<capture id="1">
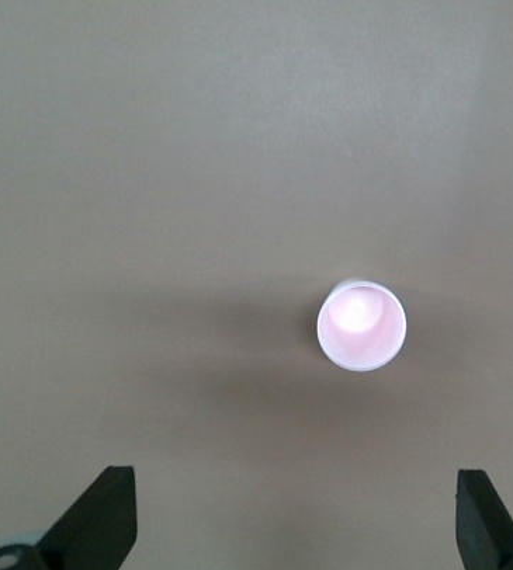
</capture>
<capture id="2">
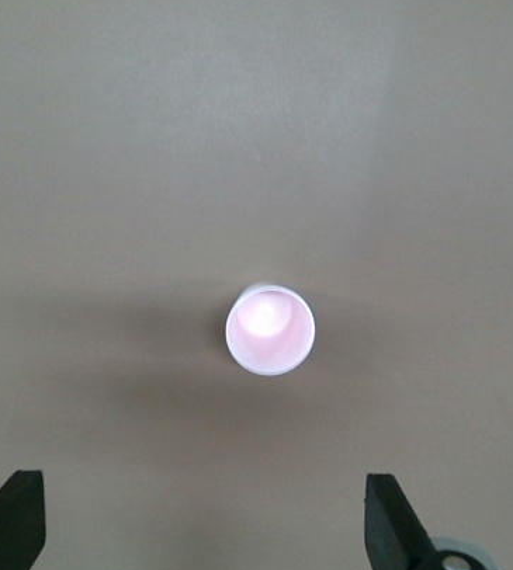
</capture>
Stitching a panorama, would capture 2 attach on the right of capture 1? yes
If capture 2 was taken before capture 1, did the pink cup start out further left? yes
